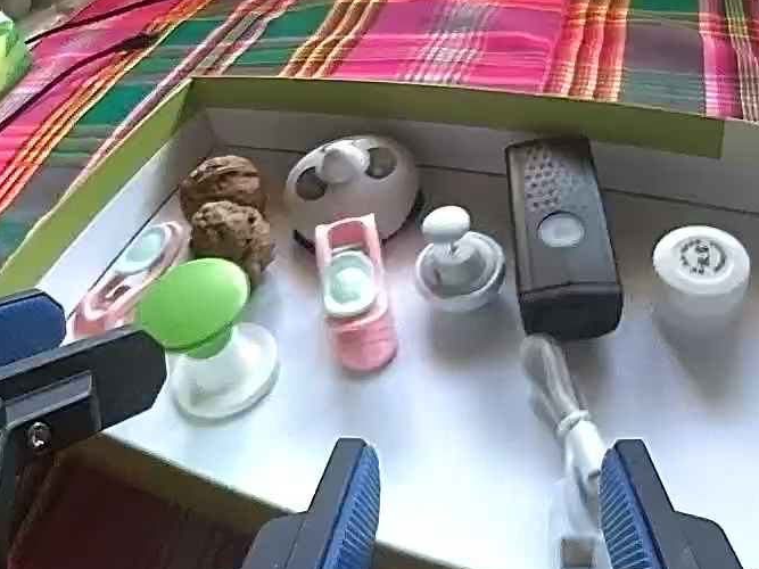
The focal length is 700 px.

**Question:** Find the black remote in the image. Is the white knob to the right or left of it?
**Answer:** left

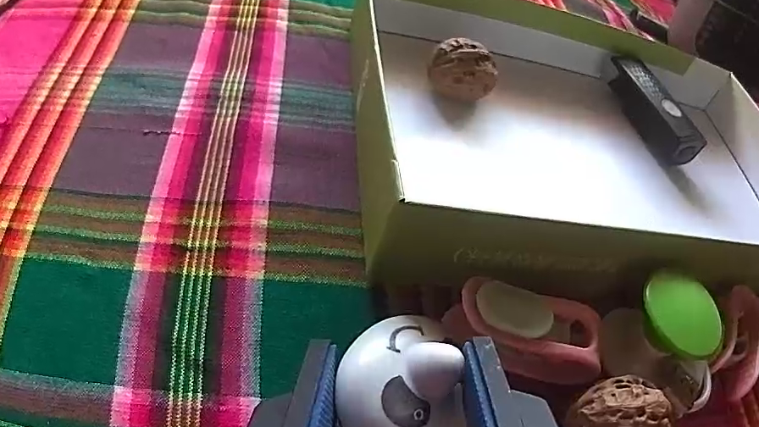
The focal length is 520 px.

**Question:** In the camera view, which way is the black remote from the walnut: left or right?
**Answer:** right

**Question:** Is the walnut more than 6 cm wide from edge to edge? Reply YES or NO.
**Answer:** NO

